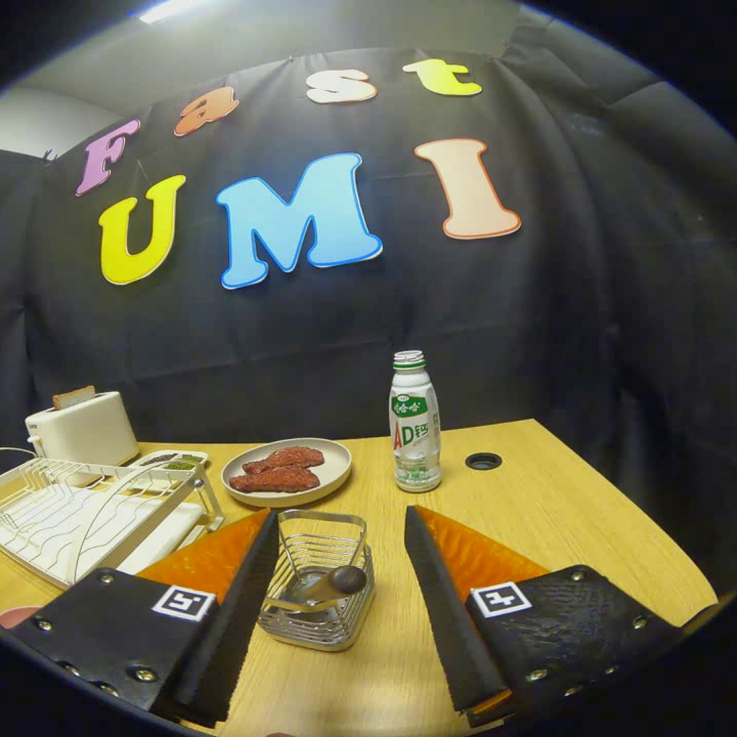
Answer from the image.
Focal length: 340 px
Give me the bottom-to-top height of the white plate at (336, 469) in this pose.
3.3 centimeters
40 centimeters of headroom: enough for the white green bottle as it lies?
yes
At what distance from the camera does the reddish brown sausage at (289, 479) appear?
44.1 centimeters
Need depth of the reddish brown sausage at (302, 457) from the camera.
50.5 centimeters
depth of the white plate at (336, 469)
47.7 centimeters
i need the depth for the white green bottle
36.6 centimeters
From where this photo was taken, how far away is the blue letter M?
57.8 centimeters
